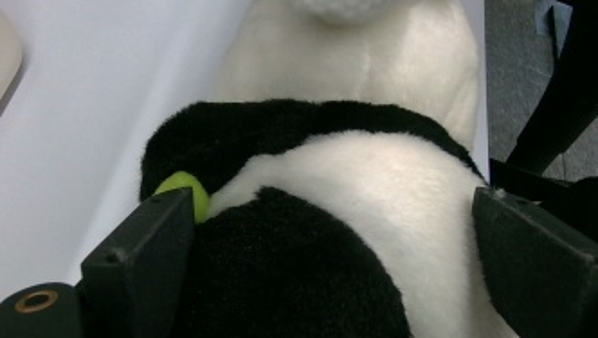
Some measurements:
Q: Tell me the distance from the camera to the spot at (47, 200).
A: about 22.9 centimetres
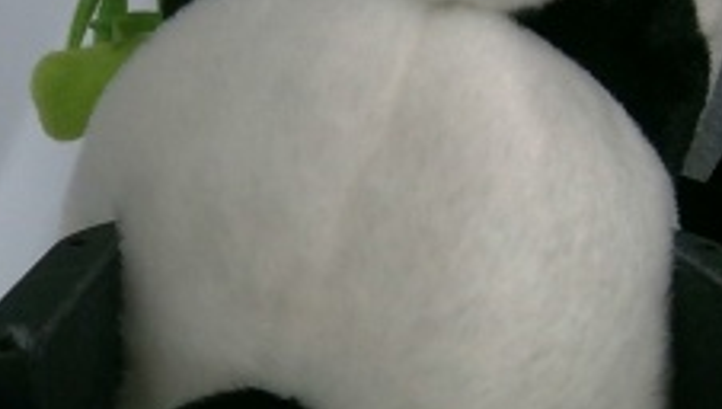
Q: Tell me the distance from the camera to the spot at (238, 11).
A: about 9.1 centimetres
